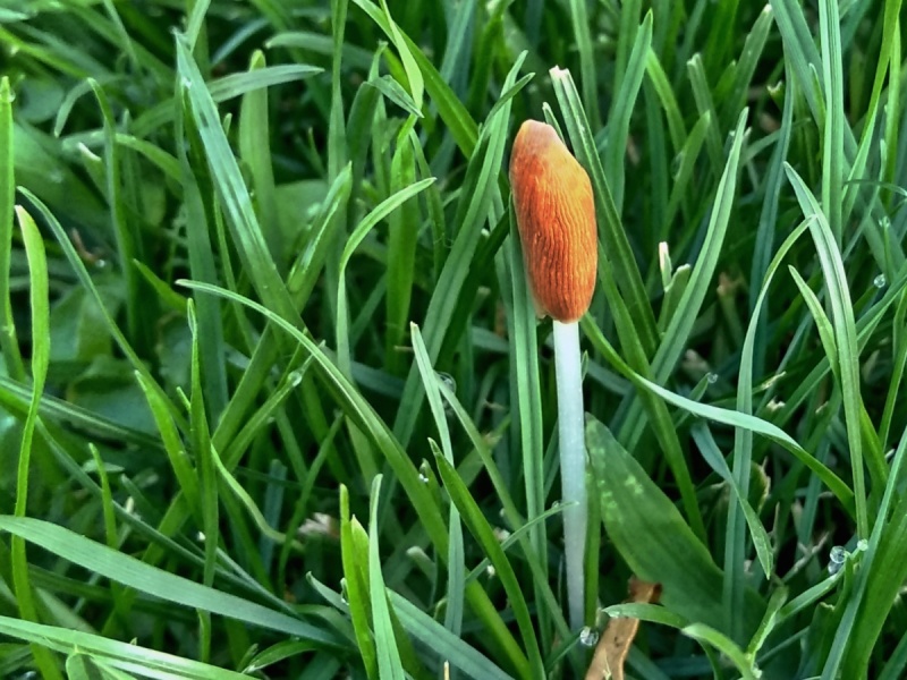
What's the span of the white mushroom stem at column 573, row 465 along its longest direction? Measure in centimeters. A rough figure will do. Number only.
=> 4
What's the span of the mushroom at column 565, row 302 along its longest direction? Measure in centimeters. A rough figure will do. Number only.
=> 7
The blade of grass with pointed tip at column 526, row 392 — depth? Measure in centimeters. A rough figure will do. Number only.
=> 21
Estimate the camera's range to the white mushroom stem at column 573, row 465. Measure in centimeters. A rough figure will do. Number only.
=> 20
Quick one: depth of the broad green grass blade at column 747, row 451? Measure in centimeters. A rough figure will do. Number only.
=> 21
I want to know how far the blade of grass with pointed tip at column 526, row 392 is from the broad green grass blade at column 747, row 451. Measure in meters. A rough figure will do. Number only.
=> 0.03
